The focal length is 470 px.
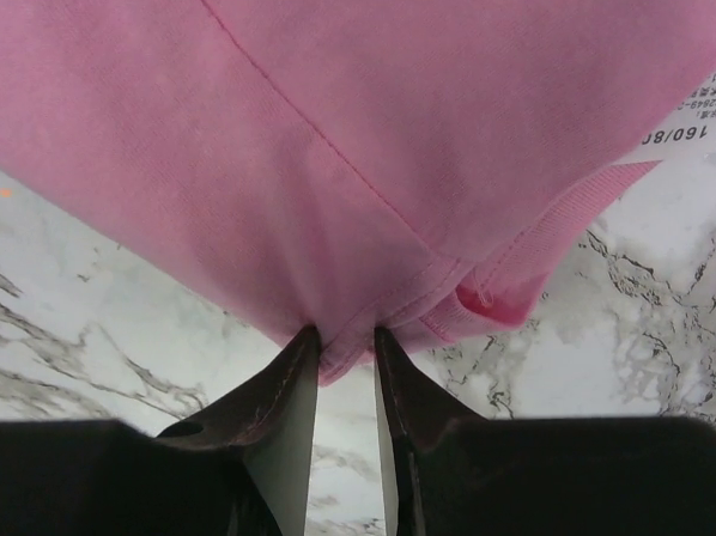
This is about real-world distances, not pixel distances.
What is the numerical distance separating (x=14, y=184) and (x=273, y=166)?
0.068m

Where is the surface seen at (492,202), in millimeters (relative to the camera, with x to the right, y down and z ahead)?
(31, -15, 109)

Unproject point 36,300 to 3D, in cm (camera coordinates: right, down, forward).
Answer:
(-10.1, 1.0, 14.7)

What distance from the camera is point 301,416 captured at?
10.9 centimetres

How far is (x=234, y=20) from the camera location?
0.299 feet

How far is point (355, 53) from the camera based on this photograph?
9.3 cm

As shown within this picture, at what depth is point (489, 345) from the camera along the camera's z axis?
157 mm

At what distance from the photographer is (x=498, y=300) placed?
13.2 cm

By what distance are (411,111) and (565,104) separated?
3.1cm

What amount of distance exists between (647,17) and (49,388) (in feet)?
0.707

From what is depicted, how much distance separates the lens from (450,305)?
0.130 metres

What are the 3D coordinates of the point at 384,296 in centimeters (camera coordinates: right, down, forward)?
(0.7, 0.8, 13.0)

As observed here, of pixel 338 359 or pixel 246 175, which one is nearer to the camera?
pixel 246 175

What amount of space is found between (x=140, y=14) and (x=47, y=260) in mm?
81

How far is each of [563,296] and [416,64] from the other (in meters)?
0.085

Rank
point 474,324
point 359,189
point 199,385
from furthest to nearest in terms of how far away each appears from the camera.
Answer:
point 199,385, point 474,324, point 359,189

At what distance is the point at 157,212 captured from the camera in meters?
0.117

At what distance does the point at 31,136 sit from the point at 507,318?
0.127 metres

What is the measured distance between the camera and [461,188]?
0.354ft

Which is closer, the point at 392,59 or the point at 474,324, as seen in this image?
the point at 392,59

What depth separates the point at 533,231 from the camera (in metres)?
0.118

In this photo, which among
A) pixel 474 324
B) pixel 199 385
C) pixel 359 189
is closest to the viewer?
pixel 359 189

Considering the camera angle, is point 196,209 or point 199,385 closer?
point 196,209
